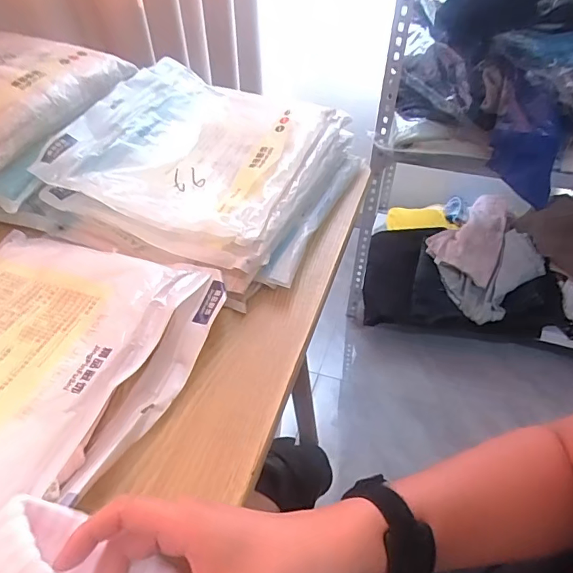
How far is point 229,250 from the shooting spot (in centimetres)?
46.5

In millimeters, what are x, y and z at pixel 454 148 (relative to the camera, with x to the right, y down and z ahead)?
(327, -269, 906)

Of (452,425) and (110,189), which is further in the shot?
(452,425)

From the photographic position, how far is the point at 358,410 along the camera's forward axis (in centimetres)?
122.6

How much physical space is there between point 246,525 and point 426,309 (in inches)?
42.38

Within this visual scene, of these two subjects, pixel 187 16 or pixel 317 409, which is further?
pixel 317 409

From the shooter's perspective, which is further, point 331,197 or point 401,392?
point 401,392

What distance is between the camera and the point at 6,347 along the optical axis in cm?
38.8

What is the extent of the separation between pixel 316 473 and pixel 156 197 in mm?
403

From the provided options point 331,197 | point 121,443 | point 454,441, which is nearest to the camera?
point 121,443

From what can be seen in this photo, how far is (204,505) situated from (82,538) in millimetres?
67

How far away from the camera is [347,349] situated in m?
1.351

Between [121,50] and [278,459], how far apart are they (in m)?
0.741

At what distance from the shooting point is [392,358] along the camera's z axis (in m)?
1.328

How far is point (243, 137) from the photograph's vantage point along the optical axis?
2.003 ft

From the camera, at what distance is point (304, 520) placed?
0.927 feet

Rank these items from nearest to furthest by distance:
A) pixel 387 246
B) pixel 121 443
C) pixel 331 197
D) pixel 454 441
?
1. pixel 121 443
2. pixel 331 197
3. pixel 454 441
4. pixel 387 246

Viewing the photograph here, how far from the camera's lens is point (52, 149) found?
0.513 m

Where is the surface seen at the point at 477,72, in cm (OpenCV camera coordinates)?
(34.8, -39.1, 84.7)

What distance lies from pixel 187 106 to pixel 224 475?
0.490m

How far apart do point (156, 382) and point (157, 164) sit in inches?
11.40

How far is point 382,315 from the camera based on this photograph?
4.234 ft

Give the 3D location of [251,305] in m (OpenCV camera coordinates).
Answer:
(-0.035, 0.019, 0.469)
